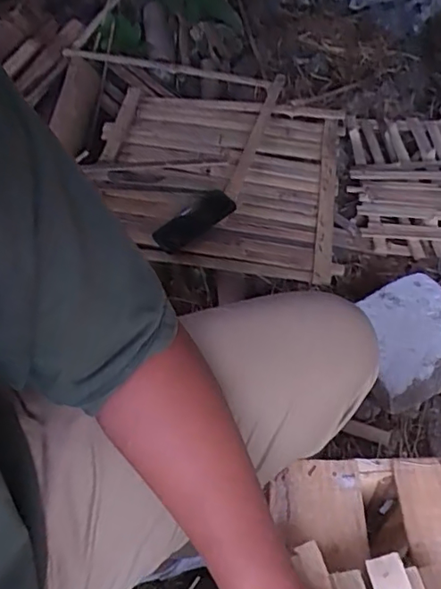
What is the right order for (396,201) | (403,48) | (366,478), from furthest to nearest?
(403,48)
(396,201)
(366,478)

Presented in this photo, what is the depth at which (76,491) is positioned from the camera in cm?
44.8

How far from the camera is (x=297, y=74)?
1.501 m

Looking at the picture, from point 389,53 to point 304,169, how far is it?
656mm

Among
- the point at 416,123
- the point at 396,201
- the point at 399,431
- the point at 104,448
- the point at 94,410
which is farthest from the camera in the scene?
the point at 416,123

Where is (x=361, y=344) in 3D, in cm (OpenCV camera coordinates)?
(12.7, 4.5, 49.0)

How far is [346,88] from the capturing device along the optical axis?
142.8 centimetres

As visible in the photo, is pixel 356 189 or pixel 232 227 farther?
pixel 356 189

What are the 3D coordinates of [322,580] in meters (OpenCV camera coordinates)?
(0.083, 0.232, 0.430)

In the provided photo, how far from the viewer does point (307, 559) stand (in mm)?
443

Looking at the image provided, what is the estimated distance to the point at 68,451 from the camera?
0.451 m

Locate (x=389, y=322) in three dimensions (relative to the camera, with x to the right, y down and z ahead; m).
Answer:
(0.283, 0.046, 0.908)

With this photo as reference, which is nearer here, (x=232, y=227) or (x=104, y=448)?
(x=104, y=448)

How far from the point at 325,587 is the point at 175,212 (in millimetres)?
799

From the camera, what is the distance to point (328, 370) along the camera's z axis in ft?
1.561

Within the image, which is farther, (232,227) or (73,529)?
(232,227)

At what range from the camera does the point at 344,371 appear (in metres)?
0.478

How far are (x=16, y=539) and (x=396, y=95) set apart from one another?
1377mm

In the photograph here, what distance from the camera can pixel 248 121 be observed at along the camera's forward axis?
1236 millimetres

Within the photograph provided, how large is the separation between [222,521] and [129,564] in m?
0.150

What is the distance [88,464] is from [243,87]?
109.0cm

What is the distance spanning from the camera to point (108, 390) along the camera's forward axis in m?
0.408

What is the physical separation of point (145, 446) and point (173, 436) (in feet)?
0.072
